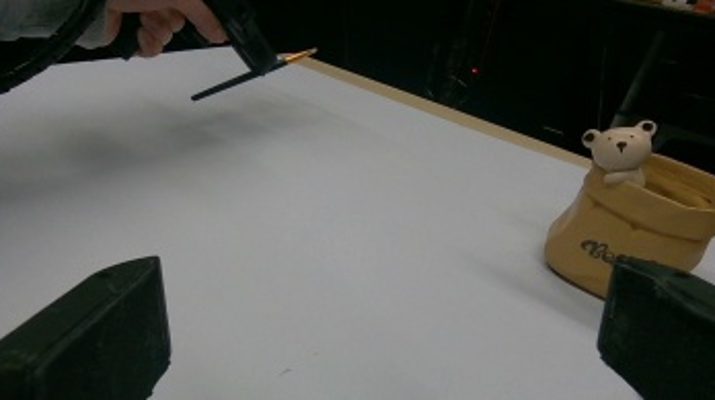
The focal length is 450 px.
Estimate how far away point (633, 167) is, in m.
0.244
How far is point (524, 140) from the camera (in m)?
0.556
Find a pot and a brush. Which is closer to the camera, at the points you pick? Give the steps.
Pot: pixel (642, 220), depth ≈ 24.7 cm
Brush: pixel (227, 85), depth ≈ 45.1 cm
Comparison: 24.7 < 45.1
Closer: pot
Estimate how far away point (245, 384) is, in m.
0.209
